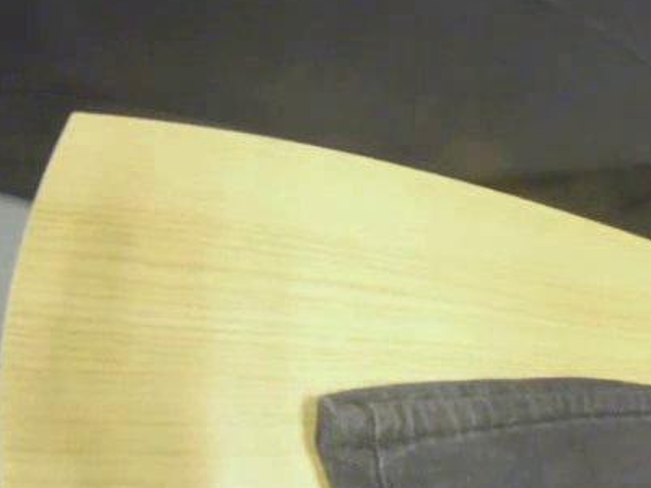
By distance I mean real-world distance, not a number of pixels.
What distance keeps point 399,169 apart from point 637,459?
21.1cm

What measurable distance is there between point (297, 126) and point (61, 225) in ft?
2.48

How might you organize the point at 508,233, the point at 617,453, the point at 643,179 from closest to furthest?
the point at 617,453, the point at 508,233, the point at 643,179

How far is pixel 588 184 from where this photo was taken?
3.599ft

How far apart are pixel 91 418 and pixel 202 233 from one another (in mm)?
88

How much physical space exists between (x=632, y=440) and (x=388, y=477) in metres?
0.14

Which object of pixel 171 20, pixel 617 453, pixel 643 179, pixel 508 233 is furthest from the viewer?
pixel 643 179

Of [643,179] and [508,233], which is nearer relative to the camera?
[508,233]

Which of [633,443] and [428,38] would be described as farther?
[428,38]

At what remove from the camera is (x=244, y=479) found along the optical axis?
0.500 feet

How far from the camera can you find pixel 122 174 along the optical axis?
0.671ft

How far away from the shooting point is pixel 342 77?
2.611ft

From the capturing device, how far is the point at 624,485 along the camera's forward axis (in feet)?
0.62

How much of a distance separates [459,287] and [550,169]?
3.075 feet

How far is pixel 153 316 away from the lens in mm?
176

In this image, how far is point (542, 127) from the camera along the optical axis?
0.91 meters

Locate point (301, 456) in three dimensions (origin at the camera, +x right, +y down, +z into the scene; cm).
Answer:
(-1.2, 8.0, 16.3)

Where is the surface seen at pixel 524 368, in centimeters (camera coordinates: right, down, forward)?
(9.1, 6.5, 21.7)

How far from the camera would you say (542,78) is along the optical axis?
0.79m

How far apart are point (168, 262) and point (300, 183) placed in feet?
0.24

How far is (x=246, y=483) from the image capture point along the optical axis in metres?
0.15

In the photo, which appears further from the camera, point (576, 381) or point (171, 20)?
point (171, 20)

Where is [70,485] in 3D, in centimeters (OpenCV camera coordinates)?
(-8.8, 7.6, 13.3)
